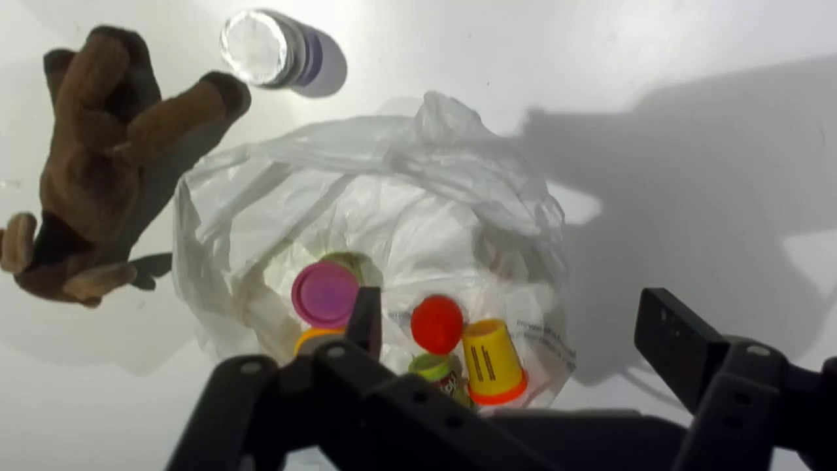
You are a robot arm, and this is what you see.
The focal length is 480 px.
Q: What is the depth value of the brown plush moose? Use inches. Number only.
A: 11.7
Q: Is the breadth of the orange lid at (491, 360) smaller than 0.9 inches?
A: no
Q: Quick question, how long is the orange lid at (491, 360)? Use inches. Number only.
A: 2.7
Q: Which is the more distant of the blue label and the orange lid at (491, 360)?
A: orange lid
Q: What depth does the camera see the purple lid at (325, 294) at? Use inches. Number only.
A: 14.0
